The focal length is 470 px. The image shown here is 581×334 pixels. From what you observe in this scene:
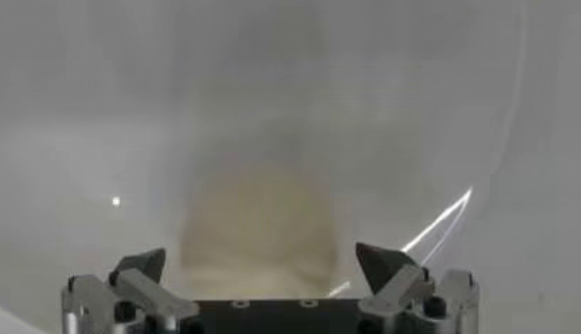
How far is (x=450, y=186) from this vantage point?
268 mm

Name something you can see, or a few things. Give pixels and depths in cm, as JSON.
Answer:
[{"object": "baozi", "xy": [256, 233], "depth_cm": 25.3}]

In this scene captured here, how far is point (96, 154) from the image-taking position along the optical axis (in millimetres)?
224

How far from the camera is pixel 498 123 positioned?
264 mm

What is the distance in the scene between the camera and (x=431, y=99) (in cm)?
25.5

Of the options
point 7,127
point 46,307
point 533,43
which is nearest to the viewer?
point 7,127

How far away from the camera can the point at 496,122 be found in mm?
263

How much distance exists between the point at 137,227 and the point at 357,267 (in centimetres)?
12.2

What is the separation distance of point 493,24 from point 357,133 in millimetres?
86

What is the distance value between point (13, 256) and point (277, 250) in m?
0.135

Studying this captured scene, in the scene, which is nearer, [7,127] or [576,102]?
[7,127]

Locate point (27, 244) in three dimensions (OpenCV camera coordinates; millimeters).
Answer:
(-131, 39, 223)

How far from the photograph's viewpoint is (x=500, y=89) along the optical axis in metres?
0.255

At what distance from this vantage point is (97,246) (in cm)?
23.3

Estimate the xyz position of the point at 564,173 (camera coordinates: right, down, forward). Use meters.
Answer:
(0.162, 0.003, 0.298)

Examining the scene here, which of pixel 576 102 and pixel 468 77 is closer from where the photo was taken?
pixel 468 77

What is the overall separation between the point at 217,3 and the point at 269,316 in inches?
5.78

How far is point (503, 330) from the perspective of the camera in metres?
0.311
